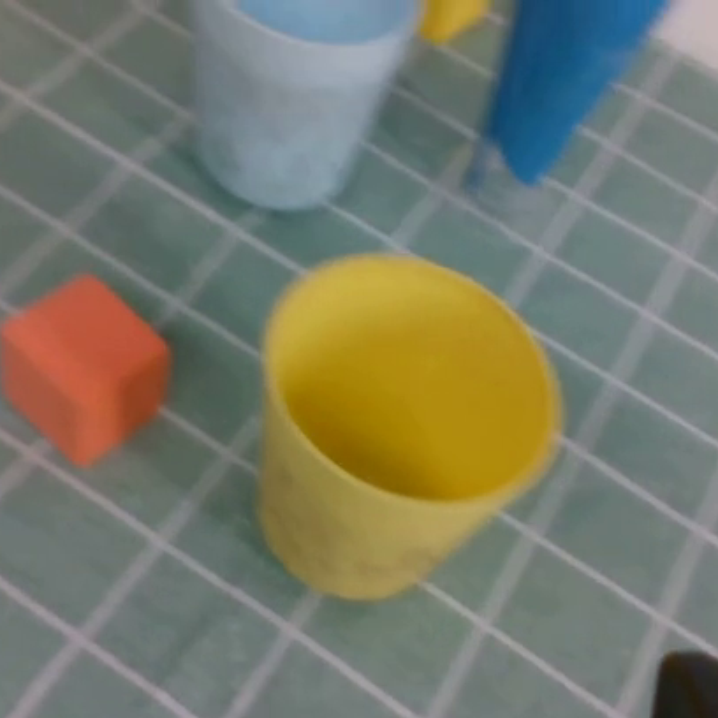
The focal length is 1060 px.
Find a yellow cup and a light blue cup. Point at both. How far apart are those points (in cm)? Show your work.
Yellow cup: at (402, 424), depth: about 34.8 cm
Light blue cup: at (285, 106), depth: about 37.0 cm
Difference across the image: about 11.7 cm
Depth difference = 37.0 - 34.8 = 2.2 cm
Distance = sqrt(difference across the image^2 + depth difference^2) = sqrt(11.7^2 + 2.2^2) = 11.9 cm
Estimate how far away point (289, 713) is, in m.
0.318
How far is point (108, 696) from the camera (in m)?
0.310
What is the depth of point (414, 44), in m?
0.499
